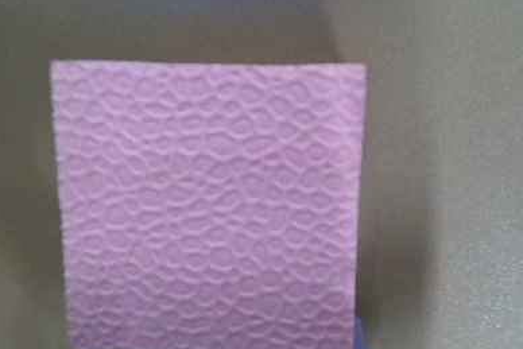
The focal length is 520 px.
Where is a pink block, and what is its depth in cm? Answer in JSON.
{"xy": [208, 175], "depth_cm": 10.0}
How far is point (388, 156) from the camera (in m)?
0.156
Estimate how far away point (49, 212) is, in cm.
17.2
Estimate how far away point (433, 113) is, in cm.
15.2
